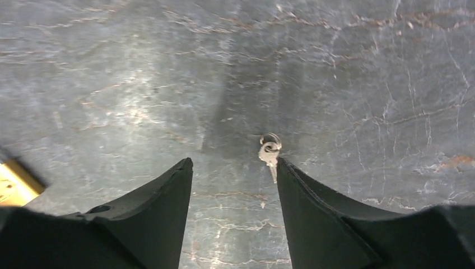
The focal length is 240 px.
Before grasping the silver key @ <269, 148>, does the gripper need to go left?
nope
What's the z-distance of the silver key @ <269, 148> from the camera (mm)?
170mm
